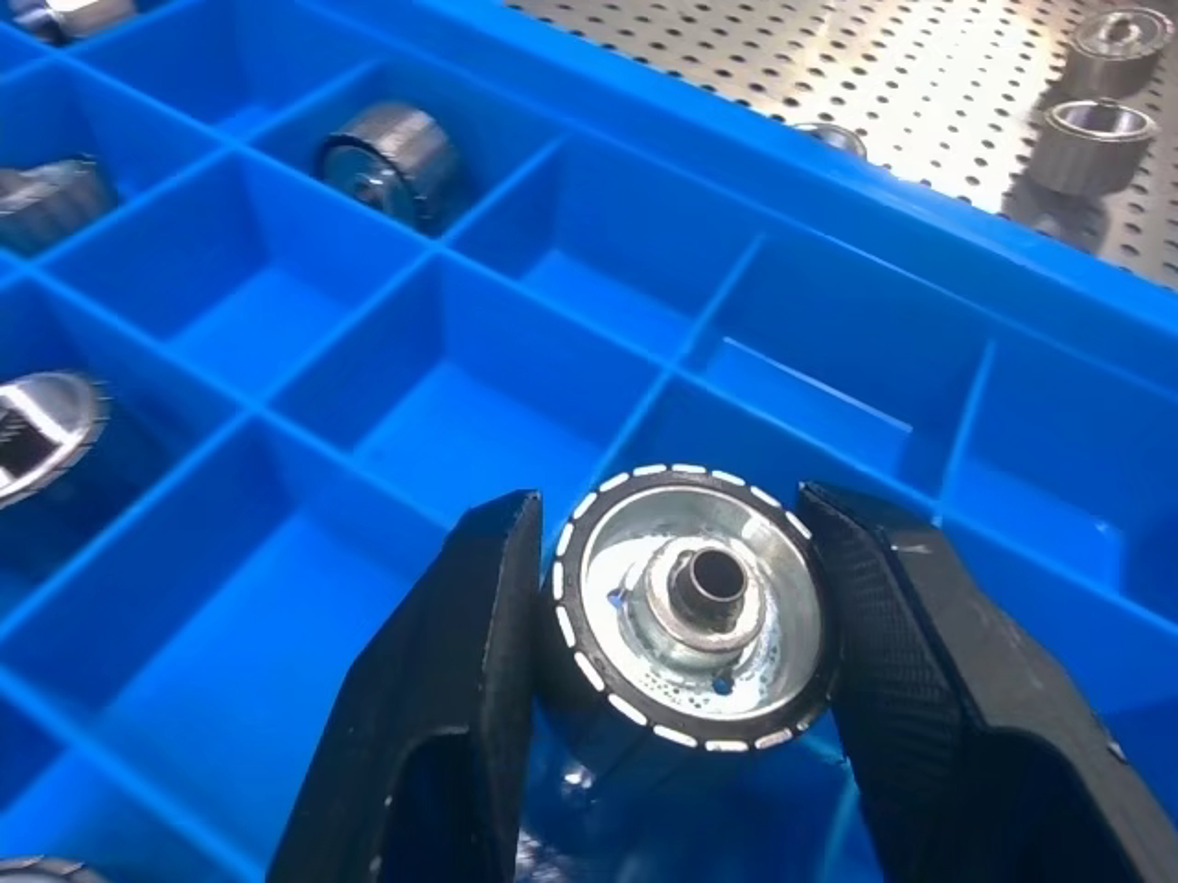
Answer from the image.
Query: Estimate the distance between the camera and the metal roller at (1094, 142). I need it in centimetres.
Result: From where the picture was taken, the metal roller at (1094, 142) is about 25.8 cm away.
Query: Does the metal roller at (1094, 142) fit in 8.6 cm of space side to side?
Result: Yes.
